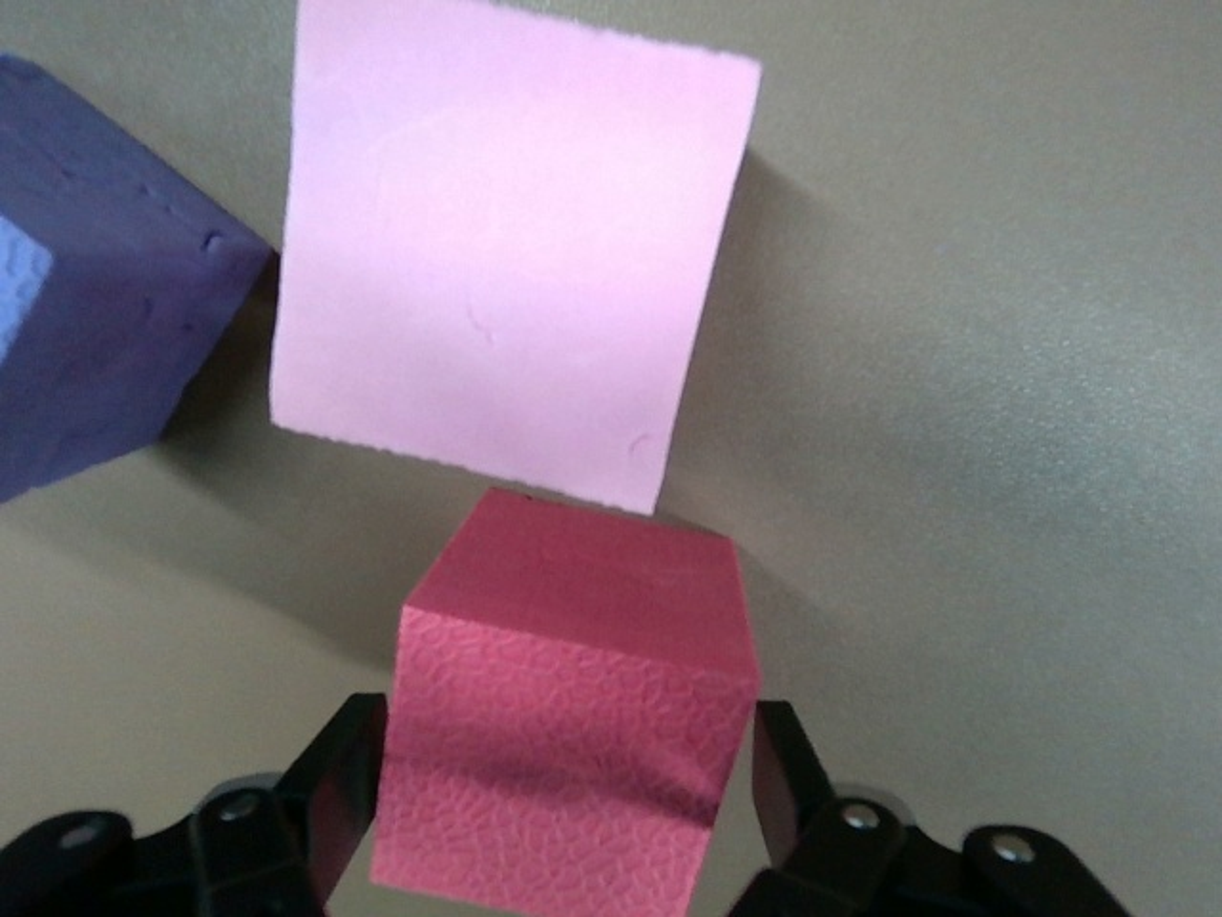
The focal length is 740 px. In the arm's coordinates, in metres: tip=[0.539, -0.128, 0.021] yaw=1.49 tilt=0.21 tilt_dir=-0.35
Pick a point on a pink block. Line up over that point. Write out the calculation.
Pink block: at (508, 251)
Spot straight below the gripper: (570, 746)
Error right in the picture ≈ -0.001 m
Error up in the picture ≈ 0.106 m
Picture right, in the arm's axes = (cos(yaw), sin(yaw)) = (cos(1.49), sin(1.49)) = (0.081, 0.997)
Picture up, in the arm's axes = (-sin(yaw), cos(yaw)) = (-0.997, 0.081)
Move = error right · picture right + error up · picture up = -0.001 · (0.081, 0.997) + 0.106 · (-0.997, 0.081) = (-0.106, 0.008) m
New position = tip + move = (0.539, -0.128) + (-0.106, 0.008) = (0.433, -0.120) m
Distance to move = √((-0.106)² + 0.008²) = 0.106 m
Already lined up (within 0.02 m)? 0.106 ≥ 0.02, so no
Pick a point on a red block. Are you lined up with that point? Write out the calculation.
Red block: at (573, 738)
Spot straight below the gripper: (570, 746)
Error right in the picture ≈ 0.005 m
Error up in the picture ≈ 0.027 m
Picture right, in the arm's axes = (cos(yaw), sin(yaw)) = (cos(1.49), sin(1.49)) = (0.081, 0.997)
Picture up, in the arm's axes = (-sin(yaw), cos(yaw)) = (-0.997, 0.081)
Move = error right · picture right + error up · picture up = 0.005 · (0.081, 0.997) + 0.027 · (-0.997, 0.081) = (-0.027, 0.007) m
New position = tip + move = (0.539, -0.128) + (-0.027, 0.007) = (0.512, -0.121) m
Distance to move = √((-0.027)² + 0.007²) = 0.028 m
Lined up (within 0.02 m)? 0.028 ≥ 0.02, so no
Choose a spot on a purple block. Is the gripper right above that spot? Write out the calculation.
Purple block: at (96, 325)
Spot straight below the gripper: (570, 746)
Error right in the picture ≈ -0.075 m
Error up in the picture ≈ 0.095 m
Picture right, in the arm's axes = (cos(yaw), sin(yaw)) = (cos(1.49), sin(1.49)) = (0.081, 0.997)
Picture up, in the arm's axes = (-sin(yaw), cos(yaw)) = (-0.997, 0.081)
Move = error right · picture right + error up · picture up = -0.075 · (0.081, 0.997) + 0.095 · (-0.997, 0.081) = (-0.101, -0.067) m
New position = tip + move = (0.539, -0.128) + (-0.101, -0.067) = (0.438, -0.195) m
Distance to move = √((-0.101)² + (-0.067)²) = 0.121 m
Lined up (within 0.02 m)? 0.121 ≥ 0.02, so no
